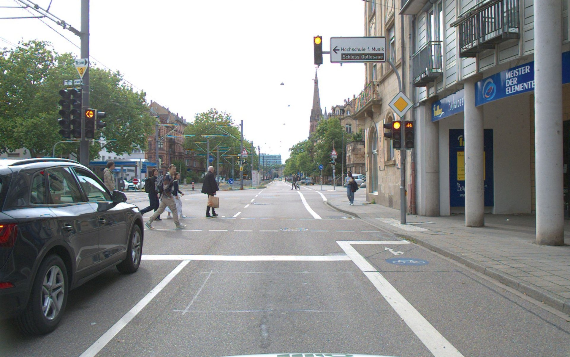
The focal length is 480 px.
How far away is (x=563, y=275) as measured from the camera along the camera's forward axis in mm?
6684

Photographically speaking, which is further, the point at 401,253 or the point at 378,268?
the point at 401,253

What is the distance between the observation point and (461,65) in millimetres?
13441

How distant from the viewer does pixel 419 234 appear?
37.4 feet

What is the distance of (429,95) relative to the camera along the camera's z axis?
53.8 feet

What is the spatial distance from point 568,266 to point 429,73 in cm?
1026

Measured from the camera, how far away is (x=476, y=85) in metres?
13.3

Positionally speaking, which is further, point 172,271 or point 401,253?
point 401,253

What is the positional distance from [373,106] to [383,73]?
1.52m

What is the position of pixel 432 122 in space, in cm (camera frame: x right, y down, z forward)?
(508, -180, 1702)

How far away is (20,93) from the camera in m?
74.9

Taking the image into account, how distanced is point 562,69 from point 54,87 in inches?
3025

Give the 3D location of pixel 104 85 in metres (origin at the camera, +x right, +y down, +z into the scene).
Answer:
(-27.59, -12.75, 71.28)

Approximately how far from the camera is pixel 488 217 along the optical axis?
52.1 feet

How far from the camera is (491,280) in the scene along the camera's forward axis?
22.7 ft

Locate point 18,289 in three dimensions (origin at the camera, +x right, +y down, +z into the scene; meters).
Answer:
(-2.26, 0.90, 4.00)

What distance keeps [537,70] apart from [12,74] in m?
81.4

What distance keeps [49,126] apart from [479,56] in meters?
71.7

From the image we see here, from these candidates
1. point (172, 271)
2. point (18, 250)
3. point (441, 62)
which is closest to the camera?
point (18, 250)

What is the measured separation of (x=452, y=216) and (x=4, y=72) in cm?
7562

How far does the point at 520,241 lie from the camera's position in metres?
10.1

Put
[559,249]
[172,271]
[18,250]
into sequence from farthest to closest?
1. [559,249]
2. [172,271]
3. [18,250]

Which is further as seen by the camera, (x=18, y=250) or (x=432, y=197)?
(x=432, y=197)
